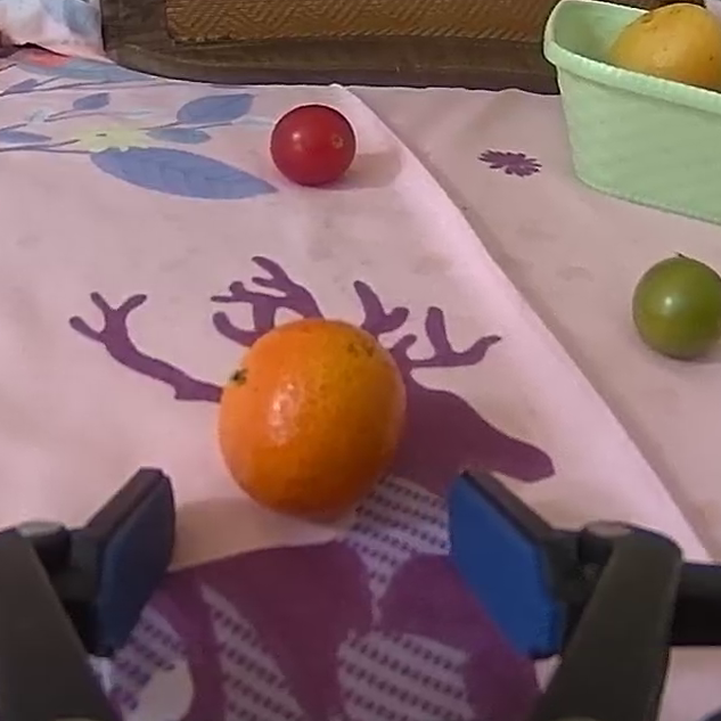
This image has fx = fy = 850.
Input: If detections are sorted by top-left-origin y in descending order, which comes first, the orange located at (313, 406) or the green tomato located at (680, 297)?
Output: the orange
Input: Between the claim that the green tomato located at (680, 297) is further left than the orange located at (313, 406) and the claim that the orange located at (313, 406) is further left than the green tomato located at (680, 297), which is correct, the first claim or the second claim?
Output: the second claim
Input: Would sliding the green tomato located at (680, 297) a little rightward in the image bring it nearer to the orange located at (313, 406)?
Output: no
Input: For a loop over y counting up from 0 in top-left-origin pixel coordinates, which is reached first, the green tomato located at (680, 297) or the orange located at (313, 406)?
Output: the green tomato
